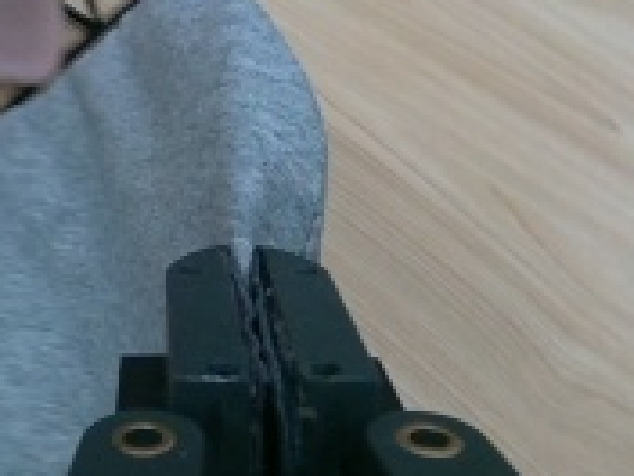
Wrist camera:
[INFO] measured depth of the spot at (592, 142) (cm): 30.8
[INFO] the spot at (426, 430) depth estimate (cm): 7.3
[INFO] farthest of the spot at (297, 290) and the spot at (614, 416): spot at (614, 416)
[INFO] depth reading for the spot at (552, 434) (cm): 24.8
